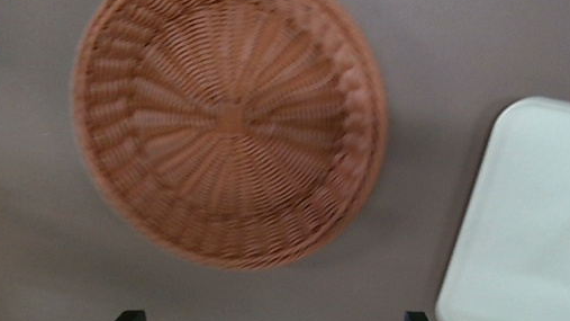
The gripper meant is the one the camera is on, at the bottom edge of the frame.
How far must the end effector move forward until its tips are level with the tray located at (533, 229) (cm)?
28.4 centimetres forward.
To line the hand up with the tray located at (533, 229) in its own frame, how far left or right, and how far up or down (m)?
Shift 0.246 metres to the right and 0.049 metres down.
